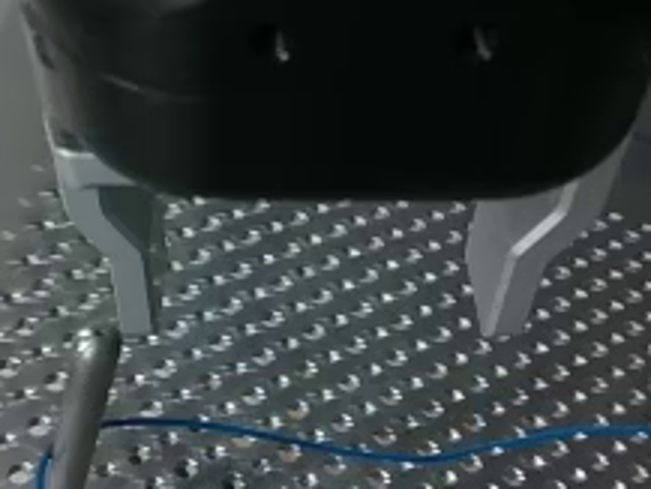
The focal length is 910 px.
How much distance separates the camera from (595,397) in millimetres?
441

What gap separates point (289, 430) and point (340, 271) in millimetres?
87

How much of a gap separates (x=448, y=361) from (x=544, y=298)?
0.232 feet

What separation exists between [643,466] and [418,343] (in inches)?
4.56

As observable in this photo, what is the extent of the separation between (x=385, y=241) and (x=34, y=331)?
0.578ft

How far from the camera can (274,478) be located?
0.368 metres

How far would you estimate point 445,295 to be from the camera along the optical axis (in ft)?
1.473

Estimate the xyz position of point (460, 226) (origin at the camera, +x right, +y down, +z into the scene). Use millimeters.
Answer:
(69, -9, 474)

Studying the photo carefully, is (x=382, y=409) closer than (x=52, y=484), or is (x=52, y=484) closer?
(x=52, y=484)

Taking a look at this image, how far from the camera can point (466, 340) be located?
0.436 meters

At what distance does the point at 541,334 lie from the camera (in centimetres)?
45.2

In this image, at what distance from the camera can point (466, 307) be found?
0.447 metres

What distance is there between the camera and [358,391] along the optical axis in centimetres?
40.2

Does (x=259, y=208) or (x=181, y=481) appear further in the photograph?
(x=259, y=208)

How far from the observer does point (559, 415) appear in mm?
430

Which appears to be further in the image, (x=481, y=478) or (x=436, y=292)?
(x=436, y=292)

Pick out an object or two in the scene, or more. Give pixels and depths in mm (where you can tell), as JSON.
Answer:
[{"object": "thin upright post", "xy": [82, 424], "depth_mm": 233}, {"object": "cable", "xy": [454, 454]}]

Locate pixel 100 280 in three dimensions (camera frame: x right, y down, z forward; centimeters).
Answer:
(-9.8, 1.6, 39.2)
